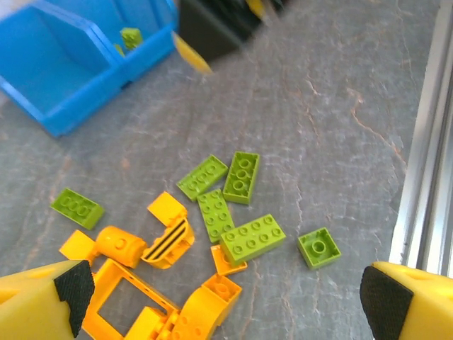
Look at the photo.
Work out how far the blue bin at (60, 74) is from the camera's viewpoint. 56.0cm
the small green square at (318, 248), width 3.4cm
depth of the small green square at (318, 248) 28.9cm
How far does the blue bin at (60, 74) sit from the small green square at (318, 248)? 57.9cm
